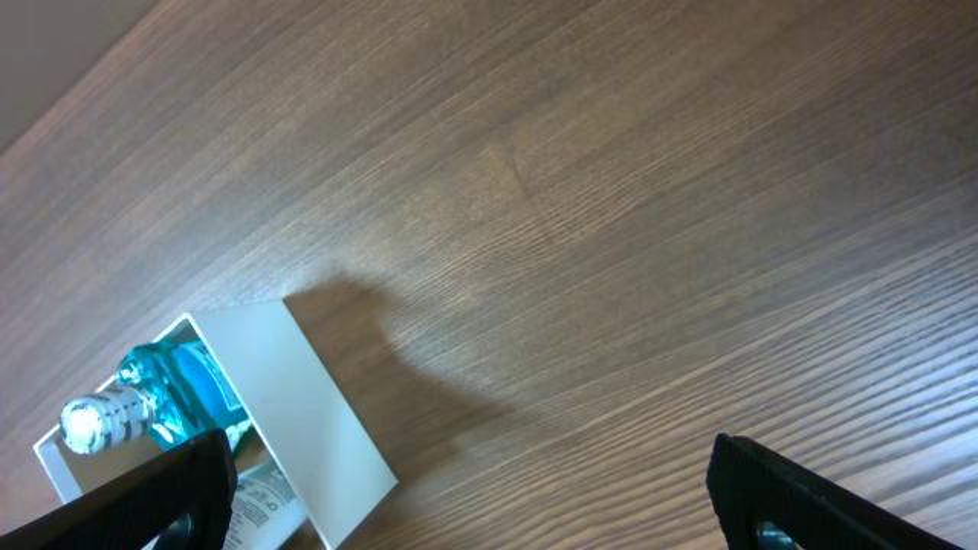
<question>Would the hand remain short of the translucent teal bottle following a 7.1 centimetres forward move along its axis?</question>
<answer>Yes</answer>
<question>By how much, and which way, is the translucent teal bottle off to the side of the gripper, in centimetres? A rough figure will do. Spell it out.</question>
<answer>Nineteen centimetres left</answer>
